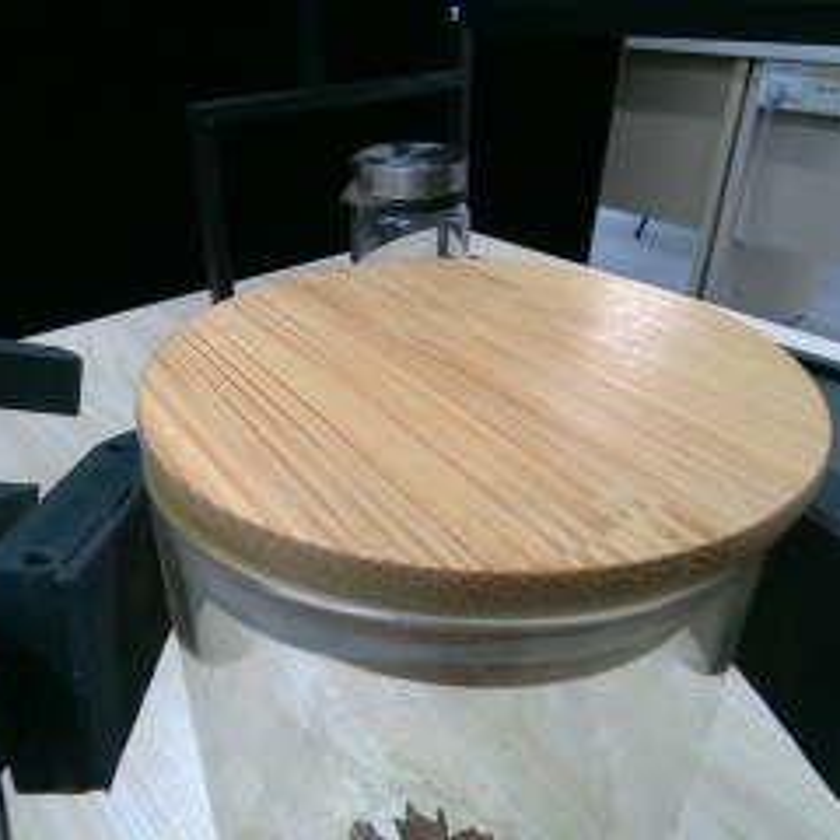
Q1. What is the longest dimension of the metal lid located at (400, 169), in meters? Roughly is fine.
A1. 0.05

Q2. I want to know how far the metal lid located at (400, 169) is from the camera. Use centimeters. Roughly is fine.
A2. 34

